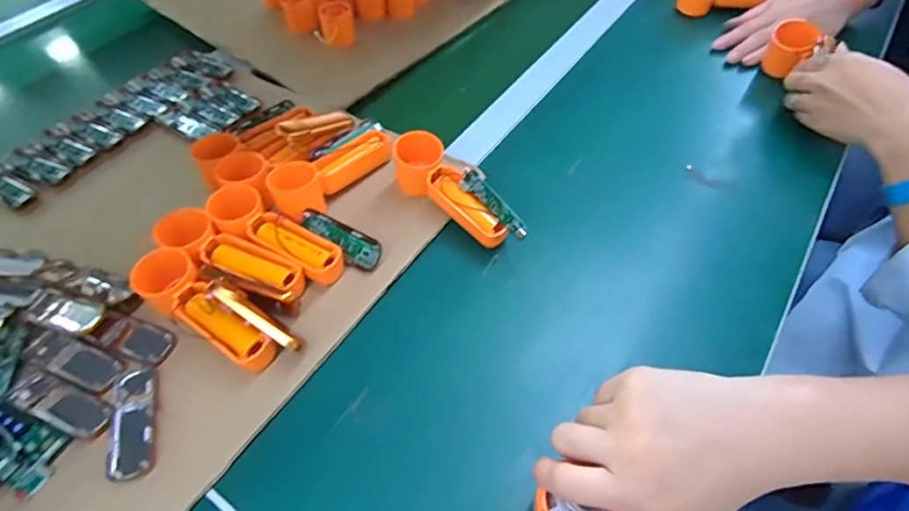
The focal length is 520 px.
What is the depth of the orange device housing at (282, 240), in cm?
43.4
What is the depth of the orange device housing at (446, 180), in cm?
46.7
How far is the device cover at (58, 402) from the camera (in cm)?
37.0
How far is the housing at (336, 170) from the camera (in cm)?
48.5
